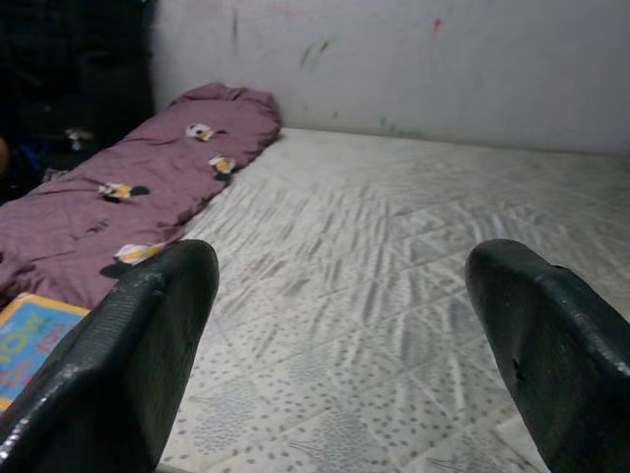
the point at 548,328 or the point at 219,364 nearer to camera the point at 548,328
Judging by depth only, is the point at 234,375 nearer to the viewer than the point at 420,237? yep
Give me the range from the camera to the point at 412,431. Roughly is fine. approx. 484mm
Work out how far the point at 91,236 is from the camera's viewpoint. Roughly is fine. approx. 829mm
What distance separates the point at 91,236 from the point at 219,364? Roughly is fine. approx. 458mm
